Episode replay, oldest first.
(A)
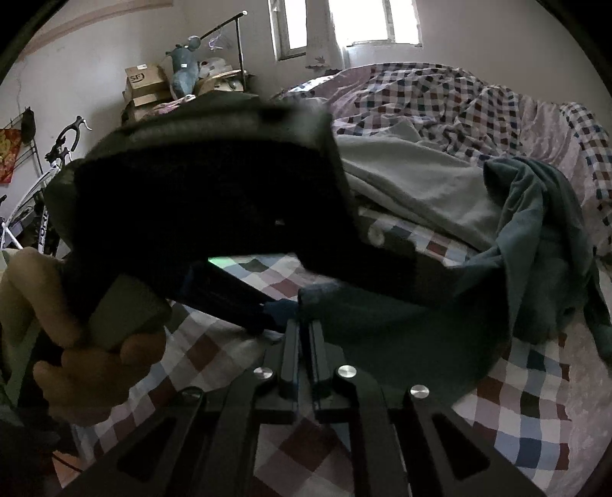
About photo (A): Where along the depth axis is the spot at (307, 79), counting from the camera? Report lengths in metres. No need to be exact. 1.02
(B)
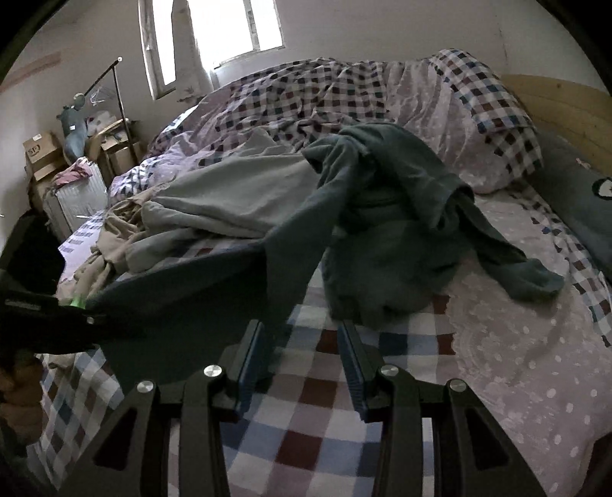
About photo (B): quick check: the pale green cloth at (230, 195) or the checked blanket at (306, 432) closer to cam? checked blanket
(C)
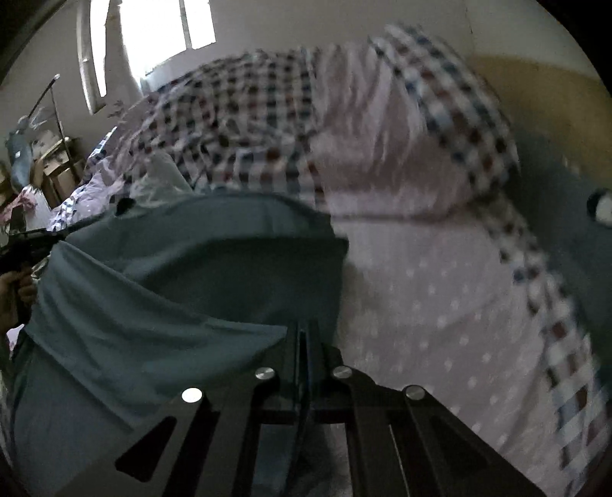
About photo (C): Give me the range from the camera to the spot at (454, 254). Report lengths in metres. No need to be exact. 0.25
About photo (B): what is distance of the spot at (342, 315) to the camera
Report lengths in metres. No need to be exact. 0.19
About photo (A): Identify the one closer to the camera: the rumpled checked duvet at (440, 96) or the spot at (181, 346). spot at (181, 346)
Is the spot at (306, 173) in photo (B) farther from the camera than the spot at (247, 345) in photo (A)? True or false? true
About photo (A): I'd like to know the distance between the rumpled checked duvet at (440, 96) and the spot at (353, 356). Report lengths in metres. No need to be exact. 0.80
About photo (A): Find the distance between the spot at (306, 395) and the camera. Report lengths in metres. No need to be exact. 0.12
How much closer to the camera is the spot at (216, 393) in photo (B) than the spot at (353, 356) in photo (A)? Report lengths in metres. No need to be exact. 0.07
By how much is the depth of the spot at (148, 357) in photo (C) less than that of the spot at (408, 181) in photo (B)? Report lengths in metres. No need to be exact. 0.06
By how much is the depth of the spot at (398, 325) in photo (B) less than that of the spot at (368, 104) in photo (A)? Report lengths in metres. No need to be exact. 0.41
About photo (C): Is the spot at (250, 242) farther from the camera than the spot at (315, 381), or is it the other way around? spot at (250, 242)
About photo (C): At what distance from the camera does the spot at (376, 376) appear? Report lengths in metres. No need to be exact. 0.16
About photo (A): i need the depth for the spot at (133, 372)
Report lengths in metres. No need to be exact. 0.07
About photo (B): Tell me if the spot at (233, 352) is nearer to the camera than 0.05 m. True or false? false
